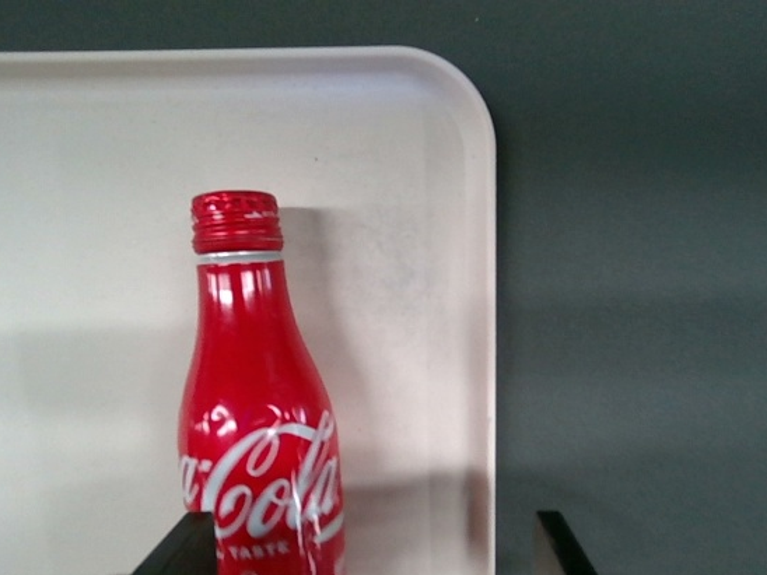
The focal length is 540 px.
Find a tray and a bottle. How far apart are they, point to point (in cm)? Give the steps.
Tray: pixel (80, 153), depth ~ 19.5 cm
Bottle: pixel (258, 430), depth ~ 15.3 cm
Offset across the image ~ 12.1 cm
Depth offset = 19.5 - 15.3 = 4.2 cm
Distance = sqrt(offset across the image**2 + depth offset**2) = sqrt(12.1**2 + 4.2**2) = 12.8 cm
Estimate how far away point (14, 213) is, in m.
0.197
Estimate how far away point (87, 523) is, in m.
0.212
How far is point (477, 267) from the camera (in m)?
0.201
